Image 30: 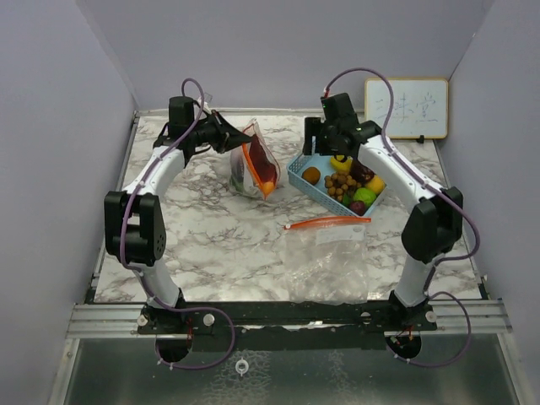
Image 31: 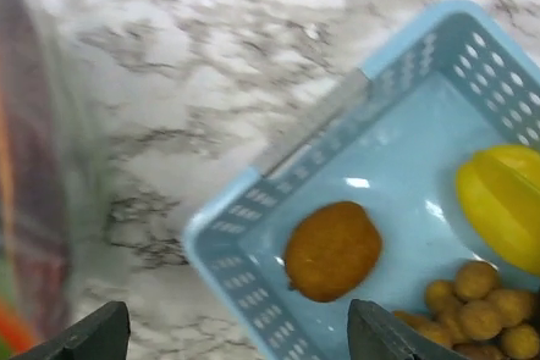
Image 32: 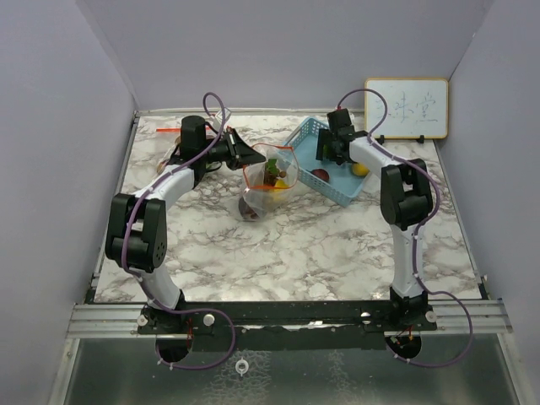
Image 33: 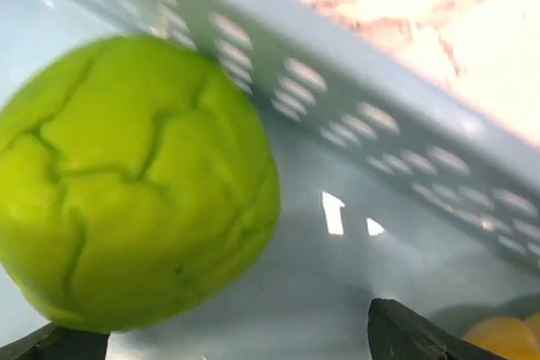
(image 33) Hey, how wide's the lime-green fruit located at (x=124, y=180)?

Maybe 64 mm.

